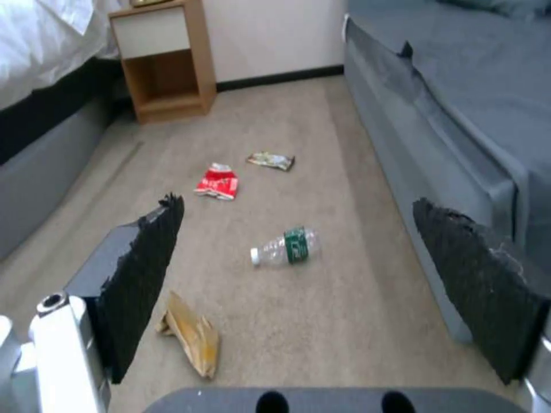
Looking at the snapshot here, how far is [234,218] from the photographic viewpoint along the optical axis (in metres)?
0.887

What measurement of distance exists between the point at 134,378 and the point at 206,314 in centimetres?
17.1

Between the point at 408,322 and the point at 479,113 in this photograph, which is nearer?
the point at 479,113

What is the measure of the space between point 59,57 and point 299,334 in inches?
47.54

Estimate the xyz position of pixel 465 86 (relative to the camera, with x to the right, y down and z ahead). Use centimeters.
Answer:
(33.8, -16.0, 49.0)

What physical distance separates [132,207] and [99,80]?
0.733 meters

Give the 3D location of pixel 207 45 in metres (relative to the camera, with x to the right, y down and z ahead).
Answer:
(-0.402, -0.719, 1.649)

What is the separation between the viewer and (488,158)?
0.388 meters

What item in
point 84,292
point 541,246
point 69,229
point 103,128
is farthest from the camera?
point 103,128

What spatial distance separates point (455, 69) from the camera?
548mm

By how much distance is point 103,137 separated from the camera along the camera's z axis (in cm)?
150.9

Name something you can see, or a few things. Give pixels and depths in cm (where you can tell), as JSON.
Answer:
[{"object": "silvery wrapper", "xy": [271, 160], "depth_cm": 109.8}, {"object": "red-white packet", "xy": [218, 182], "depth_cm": 100.6}, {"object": "clear bottle", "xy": [284, 248]}, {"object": "tan wrapper", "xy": [192, 335], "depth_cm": 57.0}]

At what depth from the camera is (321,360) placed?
544 millimetres

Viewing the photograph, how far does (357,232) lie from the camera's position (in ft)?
2.535

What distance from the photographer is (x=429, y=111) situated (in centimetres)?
53.9

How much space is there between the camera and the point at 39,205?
0.996 meters

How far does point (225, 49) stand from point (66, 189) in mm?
1042

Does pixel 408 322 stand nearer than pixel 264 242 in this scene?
Yes
